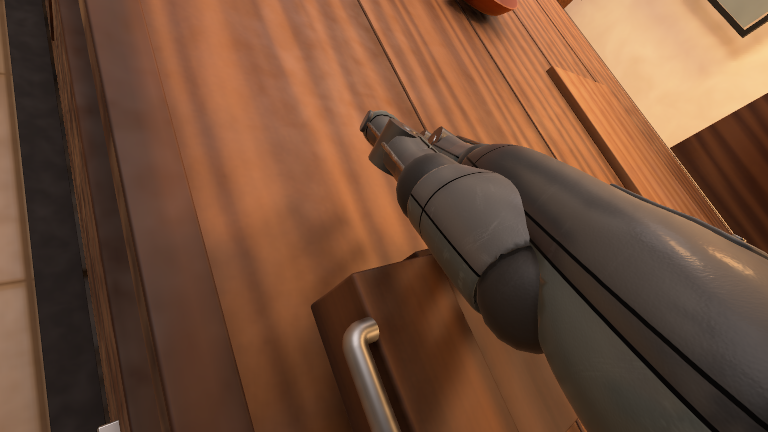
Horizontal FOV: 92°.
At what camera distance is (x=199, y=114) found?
0.852 feet

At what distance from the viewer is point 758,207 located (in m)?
1.059

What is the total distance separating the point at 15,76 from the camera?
0.959 meters

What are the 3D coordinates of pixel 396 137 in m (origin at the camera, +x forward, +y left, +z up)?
(0.157, -0.005, 0.033)

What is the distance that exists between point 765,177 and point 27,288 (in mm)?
1877

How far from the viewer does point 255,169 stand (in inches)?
10.37

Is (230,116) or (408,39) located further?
(408,39)

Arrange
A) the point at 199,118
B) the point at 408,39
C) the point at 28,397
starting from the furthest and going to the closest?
the point at 28,397 → the point at 408,39 → the point at 199,118

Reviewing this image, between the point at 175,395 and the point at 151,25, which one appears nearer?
the point at 175,395

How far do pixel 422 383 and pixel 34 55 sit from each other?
138.4 centimetres

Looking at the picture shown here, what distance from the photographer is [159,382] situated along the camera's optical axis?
0.504 feet

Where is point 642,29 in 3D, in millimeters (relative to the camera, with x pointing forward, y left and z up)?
(4128, -2853, 2059)

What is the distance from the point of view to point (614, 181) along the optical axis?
27.90 inches

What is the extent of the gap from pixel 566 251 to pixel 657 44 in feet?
17.273

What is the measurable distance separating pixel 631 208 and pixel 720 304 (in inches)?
1.06

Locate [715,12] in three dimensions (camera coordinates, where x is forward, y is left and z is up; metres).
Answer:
(3.678, -3.261, 2.002)

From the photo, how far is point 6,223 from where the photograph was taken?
0.852m

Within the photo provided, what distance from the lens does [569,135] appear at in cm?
69.2

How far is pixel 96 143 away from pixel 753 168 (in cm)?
149.4

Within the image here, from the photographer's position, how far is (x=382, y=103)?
15.54 inches

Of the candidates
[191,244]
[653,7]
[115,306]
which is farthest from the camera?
[653,7]

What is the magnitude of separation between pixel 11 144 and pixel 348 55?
103.7 centimetres

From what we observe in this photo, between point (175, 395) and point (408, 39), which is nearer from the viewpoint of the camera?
point (175, 395)
